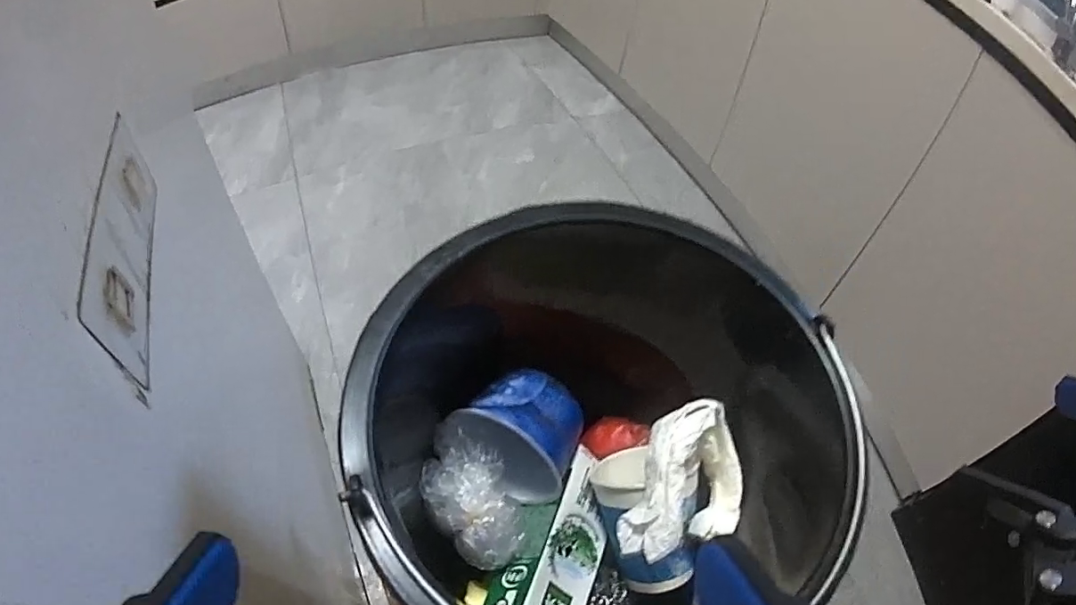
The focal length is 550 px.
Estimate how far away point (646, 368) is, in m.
0.356
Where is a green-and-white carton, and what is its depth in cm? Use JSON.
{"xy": [562, 559], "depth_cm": 32.5}
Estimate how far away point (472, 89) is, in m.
1.446
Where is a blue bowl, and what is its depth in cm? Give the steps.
Location: (522, 429)
Edges: (488, 388), (566, 472)
Size in pixels = sqrt((566 - 488)^2 + (472 - 388)^2) = 115 px
Real size ≈ 7.0 cm
Distance from the camera = focal length * real size / size in pixels = 550 * 7.0 / 115 = 33.5 cm
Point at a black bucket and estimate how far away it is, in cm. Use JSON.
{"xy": [388, 345], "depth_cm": 23.8}
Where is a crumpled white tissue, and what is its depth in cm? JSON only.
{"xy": [687, 478], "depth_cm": 28.9}
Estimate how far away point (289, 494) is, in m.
0.542
